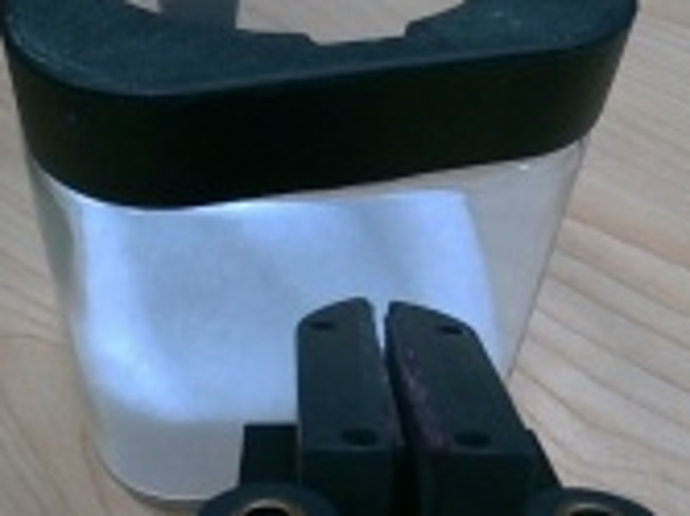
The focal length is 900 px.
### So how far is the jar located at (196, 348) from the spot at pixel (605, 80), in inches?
About 2.3 inches.

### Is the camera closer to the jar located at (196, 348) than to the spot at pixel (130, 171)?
no

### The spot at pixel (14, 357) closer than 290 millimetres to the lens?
yes

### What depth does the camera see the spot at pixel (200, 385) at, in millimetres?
120 millimetres.

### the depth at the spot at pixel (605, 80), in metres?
The camera is 0.107 metres from the spot at pixel (605, 80).

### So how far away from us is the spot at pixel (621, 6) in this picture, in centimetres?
10.6 centimetres, roughly.

